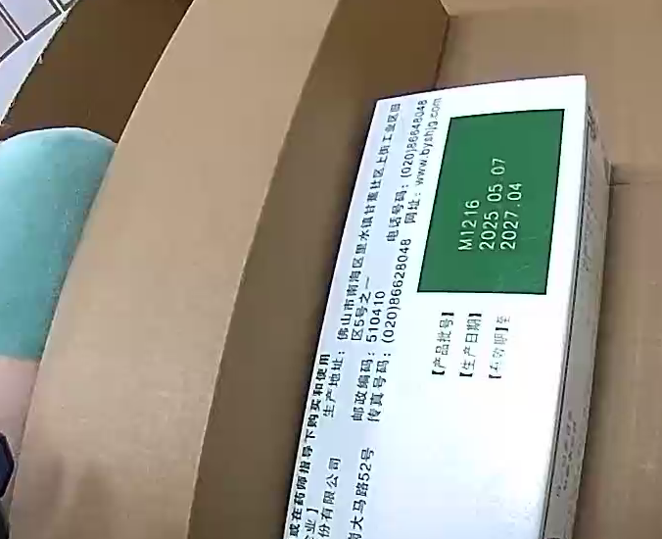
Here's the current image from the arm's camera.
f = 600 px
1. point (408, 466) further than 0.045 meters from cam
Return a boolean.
True
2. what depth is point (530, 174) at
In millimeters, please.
124 millimeters.
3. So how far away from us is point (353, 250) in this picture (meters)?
0.140 meters.
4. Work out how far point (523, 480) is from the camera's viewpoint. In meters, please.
0.099 meters.
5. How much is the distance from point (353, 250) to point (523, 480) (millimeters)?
65 millimeters.
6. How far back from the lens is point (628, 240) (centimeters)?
15.7 centimeters.
